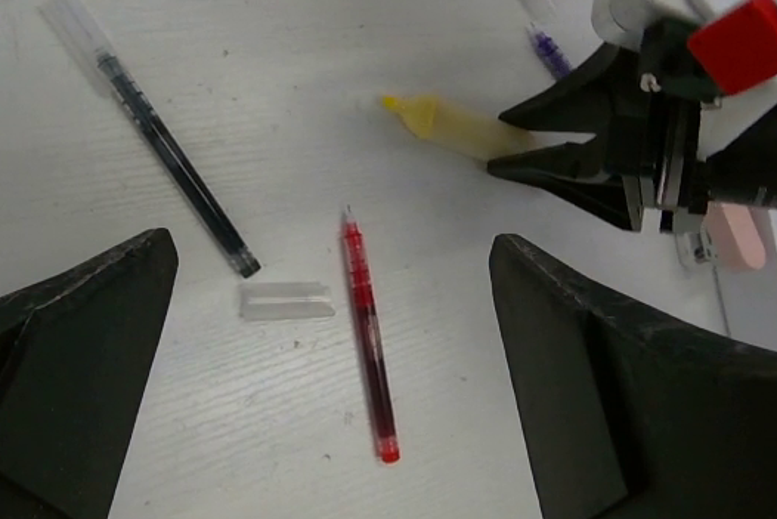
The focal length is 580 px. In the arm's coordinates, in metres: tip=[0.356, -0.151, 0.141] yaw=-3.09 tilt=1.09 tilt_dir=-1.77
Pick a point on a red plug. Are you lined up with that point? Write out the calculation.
Red plug: at (748, 48)
Spot straight below the gripper: (226, 253)
Error right in the picture ≈ 0.094 m
Error up in the picture ≈ 0.051 m
Picture right, in the arm's axes = (cos(yaw), sin(yaw)) = (cos(-3.09), sin(-3.09)) = (-0.999, -0.052)
Picture up, in the arm's axes = (-sin(yaw), cos(yaw)) = (0.052, -0.999)
Move = error right × picture right + error up × picture up = 0.094 × (-0.999, -0.052) + 0.051 × (0.052, -0.999) = (-0.091, -0.056) m
New position = tip + move = (0.356, -0.151) + (-0.091, -0.056) = (0.265, -0.207) m
Length of the move = √((-0.091)² + (-0.056)²) = 0.107 m
Lined up (within 0.02 m)? 0.107 ≥ 0.02, so no
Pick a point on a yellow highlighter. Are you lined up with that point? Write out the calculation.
Yellow highlighter: at (439, 121)
Spot straight below the gripper: (226, 253)
Error right in the picture ≈ 0.107 m
Error up in the picture ≈ 0.070 m
Picture right, in the arm's axes = (cos(yaw), sin(yaw)) = (cos(-3.09), sin(-3.09)) = (-0.999, -0.052)
Picture up, in the arm's axes = (-sin(yaw), cos(yaw)) = (0.052, -0.999)
Move = error right × picture right + error up × picture up = 0.107 × (-0.999, -0.052) + 0.070 × (0.052, -0.999) = (-0.103, -0.075) m
New position = tip + move = (0.356, -0.151) + (-0.103, -0.075) = (0.253, -0.226) m
Length of the move = √((-0.103)² + (-0.075)²) = 0.127 m
Lined up (within 0.02 m)? 0.127 ≥ 0.02, so no
